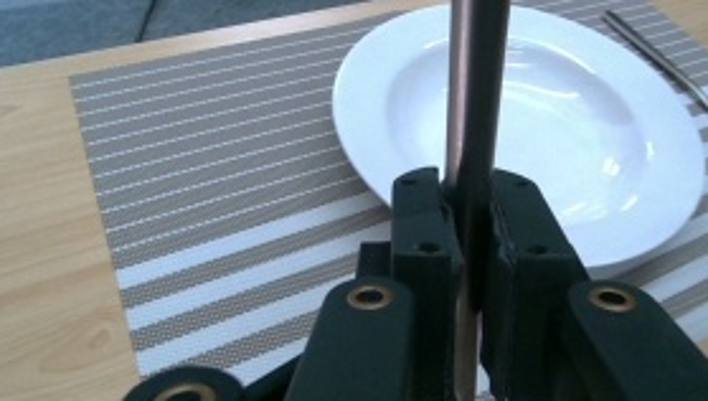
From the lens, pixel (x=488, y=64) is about 3.4 inches away.
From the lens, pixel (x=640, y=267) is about 11.0 inches away.
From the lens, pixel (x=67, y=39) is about 56.7 inches away.
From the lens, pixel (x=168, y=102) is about 13.7 inches away.
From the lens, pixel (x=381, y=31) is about 13.7 inches away.
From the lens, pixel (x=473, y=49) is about 3.4 inches away.
